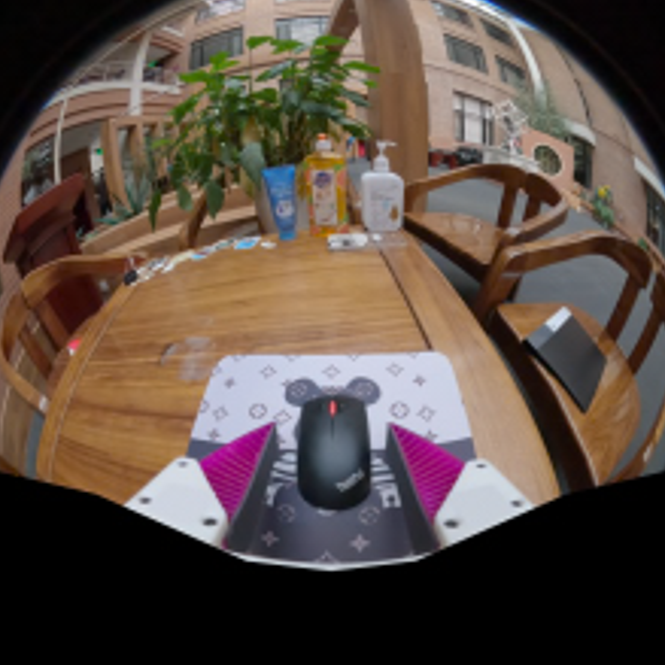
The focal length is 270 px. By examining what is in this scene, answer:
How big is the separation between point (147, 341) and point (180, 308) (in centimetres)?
8.2

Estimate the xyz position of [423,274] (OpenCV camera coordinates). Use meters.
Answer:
(0.145, -0.092, 0.399)

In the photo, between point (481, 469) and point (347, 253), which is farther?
point (347, 253)

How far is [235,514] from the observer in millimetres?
76

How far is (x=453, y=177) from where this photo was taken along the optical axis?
3.540 feet

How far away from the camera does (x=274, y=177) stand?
0.456 metres

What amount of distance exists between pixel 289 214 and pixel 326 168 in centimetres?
12.4

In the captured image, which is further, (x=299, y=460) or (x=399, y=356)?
(x=399, y=356)

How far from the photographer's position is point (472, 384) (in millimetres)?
241

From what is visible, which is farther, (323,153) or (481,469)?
(323,153)

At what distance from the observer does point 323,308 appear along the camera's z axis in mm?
351

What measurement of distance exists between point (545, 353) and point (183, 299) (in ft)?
2.362

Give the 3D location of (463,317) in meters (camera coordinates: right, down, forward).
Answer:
(0.171, -0.020, 0.318)

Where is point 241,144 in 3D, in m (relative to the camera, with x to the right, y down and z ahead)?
(-0.311, -0.643, 0.696)

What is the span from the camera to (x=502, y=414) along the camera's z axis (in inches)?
8.21

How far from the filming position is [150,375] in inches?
10.79

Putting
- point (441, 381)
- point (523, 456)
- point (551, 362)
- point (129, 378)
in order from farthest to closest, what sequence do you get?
point (551, 362) > point (129, 378) > point (441, 381) > point (523, 456)

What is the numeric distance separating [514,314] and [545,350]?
0.152 m

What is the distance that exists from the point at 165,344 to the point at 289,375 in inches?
7.73

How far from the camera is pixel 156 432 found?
0.214 metres

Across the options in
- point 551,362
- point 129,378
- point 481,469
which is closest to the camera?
point 481,469

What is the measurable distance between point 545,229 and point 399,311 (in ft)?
2.639

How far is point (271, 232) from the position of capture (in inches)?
39.02
